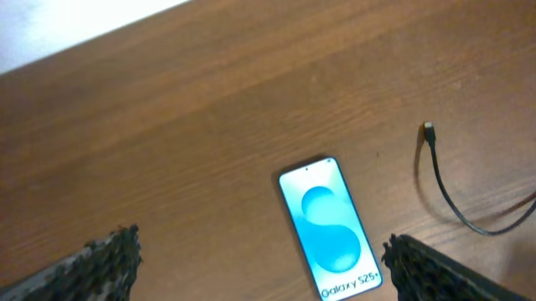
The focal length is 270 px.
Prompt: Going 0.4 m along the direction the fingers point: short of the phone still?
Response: no

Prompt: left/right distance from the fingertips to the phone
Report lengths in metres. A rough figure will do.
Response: right 0.08 m

